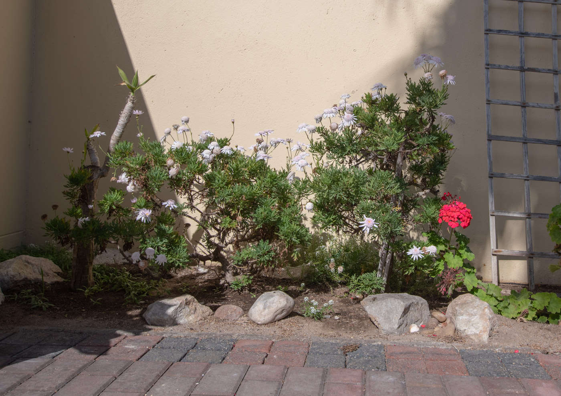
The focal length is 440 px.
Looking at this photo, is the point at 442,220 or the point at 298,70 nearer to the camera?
the point at 442,220

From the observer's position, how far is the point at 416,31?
4.32m

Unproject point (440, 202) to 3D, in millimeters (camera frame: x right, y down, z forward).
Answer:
(1275, 32, 3531)

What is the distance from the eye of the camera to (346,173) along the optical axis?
129 inches

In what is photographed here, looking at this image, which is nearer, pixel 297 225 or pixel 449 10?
pixel 297 225

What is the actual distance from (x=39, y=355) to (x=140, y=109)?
8.74ft

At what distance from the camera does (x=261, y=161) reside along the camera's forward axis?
142 inches

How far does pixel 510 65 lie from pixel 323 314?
9.92 ft

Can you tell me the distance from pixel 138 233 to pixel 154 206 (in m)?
0.36

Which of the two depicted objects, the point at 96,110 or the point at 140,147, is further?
the point at 96,110

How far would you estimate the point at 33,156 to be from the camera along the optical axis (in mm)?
4688

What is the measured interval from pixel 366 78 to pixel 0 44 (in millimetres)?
3539

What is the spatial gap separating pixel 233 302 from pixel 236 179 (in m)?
1.00

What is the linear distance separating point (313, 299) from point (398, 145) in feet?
4.64

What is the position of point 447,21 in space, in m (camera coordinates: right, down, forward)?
(1.62, -1.72, 4.29)

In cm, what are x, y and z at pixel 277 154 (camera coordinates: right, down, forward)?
(-3, -44, 446)

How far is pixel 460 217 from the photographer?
10.7 feet

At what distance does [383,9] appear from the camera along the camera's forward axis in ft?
14.2

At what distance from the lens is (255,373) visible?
2.44 m

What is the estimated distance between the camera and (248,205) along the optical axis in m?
3.45

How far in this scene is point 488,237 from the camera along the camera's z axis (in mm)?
4289
